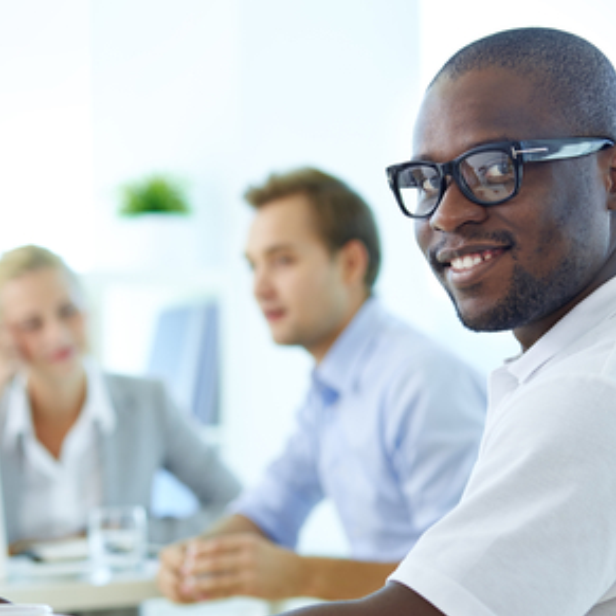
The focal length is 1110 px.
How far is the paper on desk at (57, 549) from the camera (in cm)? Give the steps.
Edge pixels: (26, 553), (88, 546)
Real size ~ 12.9 cm
Size in pixels = sqrt((88 - 26)**2 + (553 - 546)**2) = 62 px
Distance = focal length * real size / size in pixels = 1110 * 12.9 / 62 = 231.0 cm
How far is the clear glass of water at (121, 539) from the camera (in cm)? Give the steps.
Edge pixels: (102, 506), (102, 583)
Real size ~ 15.4 cm
Size in pixels = 583 - 506 = 77 px
Distance = focal length * real size / size in pixels = 1110 * 15.4 / 77 = 222.0 cm
